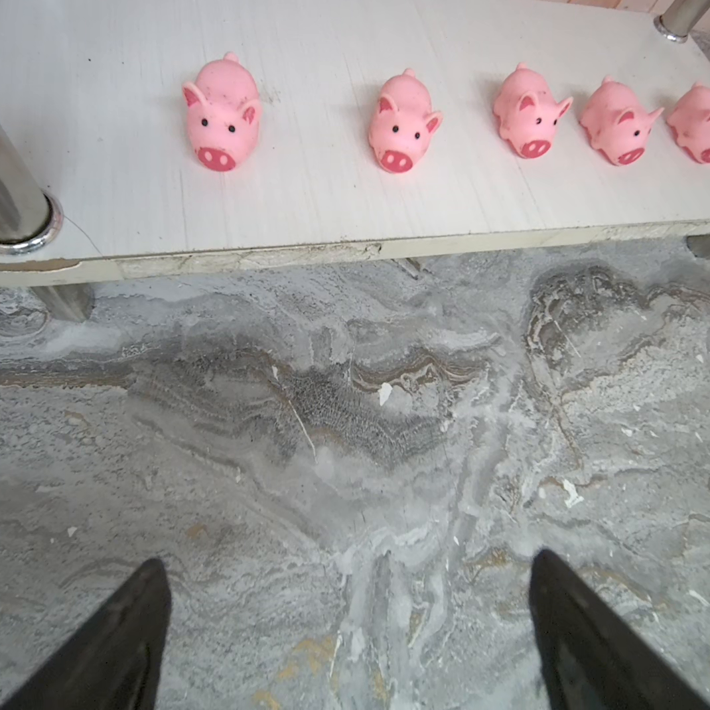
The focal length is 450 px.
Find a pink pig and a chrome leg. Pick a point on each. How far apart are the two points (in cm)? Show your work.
Pink pig: at (223, 103), depth: about 18.9 cm
Chrome leg: at (68, 299), depth: about 21.2 cm
Difference in the image plane: about 11.1 cm
Depth difference = 21.2 - 18.9 = 2.3 cm
Total distance = sqrt(difference in the image plane^2 + depth difference^2) = sqrt(11.1^2 + 2.3^2) = 11.3 cm
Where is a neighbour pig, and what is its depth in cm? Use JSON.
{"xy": [701, 122], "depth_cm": 28.2}
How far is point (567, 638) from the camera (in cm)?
7.8
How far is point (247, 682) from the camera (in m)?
0.184
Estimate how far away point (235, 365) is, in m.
0.237
